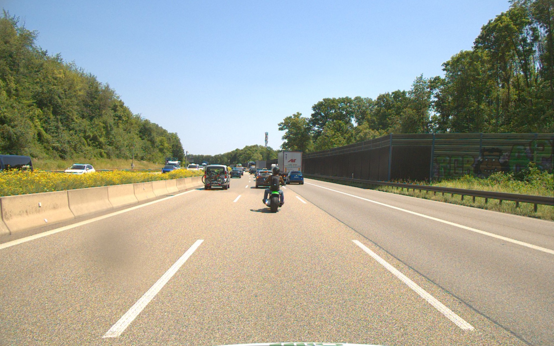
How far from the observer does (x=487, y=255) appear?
8.68 metres

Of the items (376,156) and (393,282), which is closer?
(393,282)

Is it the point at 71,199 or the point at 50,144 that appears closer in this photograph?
the point at 71,199

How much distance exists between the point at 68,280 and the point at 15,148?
6213cm

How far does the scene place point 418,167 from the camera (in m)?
41.1

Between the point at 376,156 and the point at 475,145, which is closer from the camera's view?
the point at 475,145

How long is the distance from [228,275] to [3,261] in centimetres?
382

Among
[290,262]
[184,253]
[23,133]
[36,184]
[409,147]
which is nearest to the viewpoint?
[290,262]

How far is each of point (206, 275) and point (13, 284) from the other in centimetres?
249

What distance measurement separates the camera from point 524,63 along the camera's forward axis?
76160mm

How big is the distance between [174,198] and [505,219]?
15766 mm

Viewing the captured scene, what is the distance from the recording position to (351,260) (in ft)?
26.2

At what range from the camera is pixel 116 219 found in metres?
13.9

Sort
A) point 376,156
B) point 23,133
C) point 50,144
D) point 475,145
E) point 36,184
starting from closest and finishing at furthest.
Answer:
point 36,184 < point 475,145 < point 376,156 < point 23,133 < point 50,144

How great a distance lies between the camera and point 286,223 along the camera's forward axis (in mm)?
13516

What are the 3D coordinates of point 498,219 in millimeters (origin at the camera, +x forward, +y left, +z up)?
(15631, -7278, -1567)

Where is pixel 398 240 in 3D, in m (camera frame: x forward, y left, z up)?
(10.48, -2.64, -1.51)

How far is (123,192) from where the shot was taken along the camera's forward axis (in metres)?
19.3

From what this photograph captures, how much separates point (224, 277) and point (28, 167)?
9682mm

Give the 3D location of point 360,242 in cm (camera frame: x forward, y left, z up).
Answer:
(999, -169, -148)

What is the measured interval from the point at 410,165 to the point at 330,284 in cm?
3689

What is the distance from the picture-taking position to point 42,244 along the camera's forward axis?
9226 mm

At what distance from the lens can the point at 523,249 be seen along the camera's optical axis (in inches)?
369
